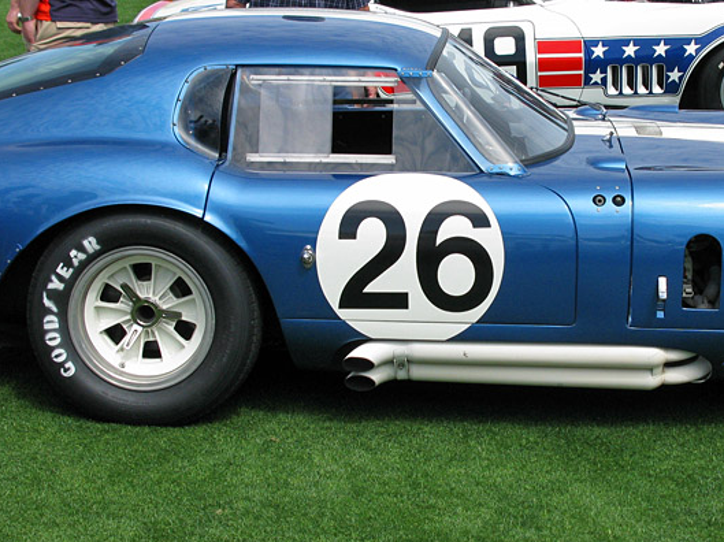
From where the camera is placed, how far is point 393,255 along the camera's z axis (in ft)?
12.3

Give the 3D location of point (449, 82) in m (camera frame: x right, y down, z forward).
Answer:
(0.30, -0.64, 4.00)

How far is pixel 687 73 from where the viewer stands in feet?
22.8

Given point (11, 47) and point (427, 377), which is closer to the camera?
point (427, 377)

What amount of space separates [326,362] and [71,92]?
127 cm

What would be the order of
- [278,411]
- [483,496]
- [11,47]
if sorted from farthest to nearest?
1. [11,47]
2. [278,411]
3. [483,496]

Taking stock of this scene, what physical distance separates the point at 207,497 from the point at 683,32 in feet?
15.2

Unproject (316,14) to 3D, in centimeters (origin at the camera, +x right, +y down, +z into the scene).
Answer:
(-17, -98, 451)

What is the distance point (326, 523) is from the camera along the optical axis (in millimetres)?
3353

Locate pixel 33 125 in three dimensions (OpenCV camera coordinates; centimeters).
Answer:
(-110, -49, 410)

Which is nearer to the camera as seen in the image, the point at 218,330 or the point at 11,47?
the point at 218,330

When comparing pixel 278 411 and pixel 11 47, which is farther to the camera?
pixel 11 47

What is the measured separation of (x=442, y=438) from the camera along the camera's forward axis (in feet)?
12.6

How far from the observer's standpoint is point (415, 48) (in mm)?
4109

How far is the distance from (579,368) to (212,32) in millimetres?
1748

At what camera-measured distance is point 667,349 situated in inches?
147

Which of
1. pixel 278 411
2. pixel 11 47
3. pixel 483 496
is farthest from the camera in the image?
pixel 11 47

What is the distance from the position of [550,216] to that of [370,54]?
869 millimetres

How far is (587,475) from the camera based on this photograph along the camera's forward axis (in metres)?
3.57

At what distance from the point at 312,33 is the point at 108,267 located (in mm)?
1074

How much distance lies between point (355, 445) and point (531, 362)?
0.63 metres

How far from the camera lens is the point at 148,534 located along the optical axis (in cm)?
334

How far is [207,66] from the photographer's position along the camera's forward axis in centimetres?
403
